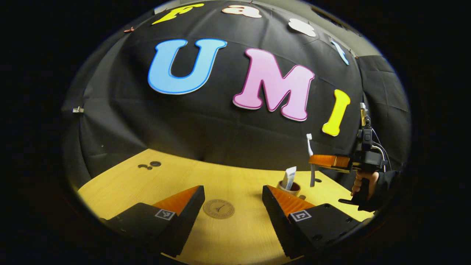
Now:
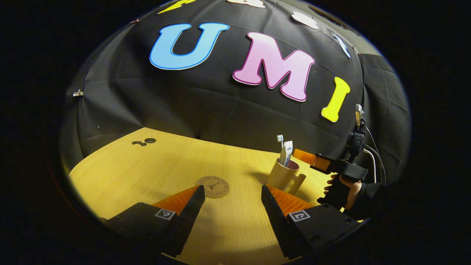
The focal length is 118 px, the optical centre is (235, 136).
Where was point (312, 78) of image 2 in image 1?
[312, 94]
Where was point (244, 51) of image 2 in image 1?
[243, 72]
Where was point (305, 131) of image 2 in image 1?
[306, 149]
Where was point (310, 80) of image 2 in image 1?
[310, 97]
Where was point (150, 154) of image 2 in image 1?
[156, 177]
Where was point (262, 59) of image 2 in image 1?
[261, 80]
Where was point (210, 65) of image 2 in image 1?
[209, 88]
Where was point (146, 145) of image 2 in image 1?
[152, 169]
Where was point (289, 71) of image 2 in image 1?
[289, 90]
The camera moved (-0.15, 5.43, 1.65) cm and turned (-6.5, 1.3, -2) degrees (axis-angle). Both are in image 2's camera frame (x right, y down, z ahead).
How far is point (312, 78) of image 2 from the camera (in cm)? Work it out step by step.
Same point in image 1: (312, 94)
Lens distortion: too large to triangulate
Depth by eye ≈ 40.9 cm
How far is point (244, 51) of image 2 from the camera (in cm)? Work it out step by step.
Same point in image 1: (243, 72)
Lens distortion: too large to triangulate
Depth by eye ≈ 35.2 cm
